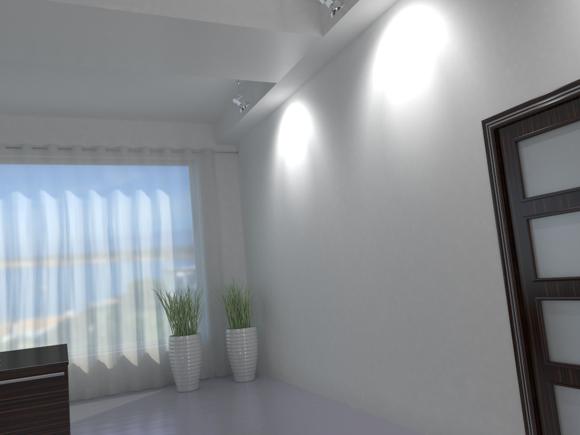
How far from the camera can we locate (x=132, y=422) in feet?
15.6

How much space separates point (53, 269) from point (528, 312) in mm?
5265

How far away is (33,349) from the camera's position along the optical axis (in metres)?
3.81

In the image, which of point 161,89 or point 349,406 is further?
point 161,89

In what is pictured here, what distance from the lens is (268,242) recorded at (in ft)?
20.6

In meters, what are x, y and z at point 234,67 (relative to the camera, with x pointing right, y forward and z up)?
(-0.52, 4.67, 1.40)

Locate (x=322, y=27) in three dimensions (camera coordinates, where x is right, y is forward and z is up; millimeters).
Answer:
(275, 4234, 1602)

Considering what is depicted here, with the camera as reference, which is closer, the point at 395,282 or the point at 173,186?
the point at 395,282

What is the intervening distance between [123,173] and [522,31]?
16.8 feet

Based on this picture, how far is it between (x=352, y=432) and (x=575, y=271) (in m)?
2.12

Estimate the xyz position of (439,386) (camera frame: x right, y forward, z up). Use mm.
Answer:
(1041, 3502, -1175)

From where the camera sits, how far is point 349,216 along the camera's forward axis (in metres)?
4.52

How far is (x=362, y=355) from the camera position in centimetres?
440

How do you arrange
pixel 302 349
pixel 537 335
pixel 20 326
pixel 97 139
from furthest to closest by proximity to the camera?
pixel 97 139 → pixel 20 326 → pixel 302 349 → pixel 537 335

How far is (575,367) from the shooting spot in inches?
101

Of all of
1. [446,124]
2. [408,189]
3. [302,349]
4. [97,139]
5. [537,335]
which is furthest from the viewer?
[97,139]

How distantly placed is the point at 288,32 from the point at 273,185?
2.29 metres

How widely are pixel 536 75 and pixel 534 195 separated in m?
0.65

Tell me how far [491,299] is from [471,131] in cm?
105

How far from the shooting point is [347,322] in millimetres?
4606

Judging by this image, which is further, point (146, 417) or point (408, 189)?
point (146, 417)

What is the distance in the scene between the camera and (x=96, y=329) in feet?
20.2

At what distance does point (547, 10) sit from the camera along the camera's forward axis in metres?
2.64
